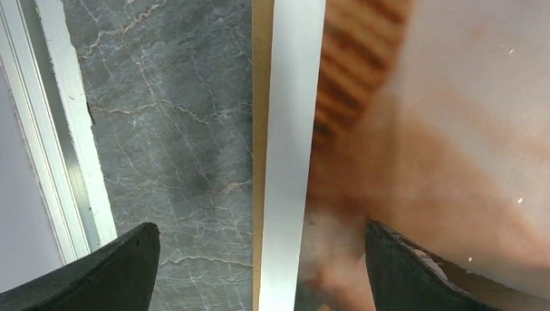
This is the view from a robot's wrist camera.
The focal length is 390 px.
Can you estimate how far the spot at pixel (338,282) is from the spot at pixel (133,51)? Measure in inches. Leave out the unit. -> 4.8
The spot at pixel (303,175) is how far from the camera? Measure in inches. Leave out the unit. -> 5.8
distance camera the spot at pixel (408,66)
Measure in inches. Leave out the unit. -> 5.0
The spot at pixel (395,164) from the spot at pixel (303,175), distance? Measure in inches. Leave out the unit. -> 1.3
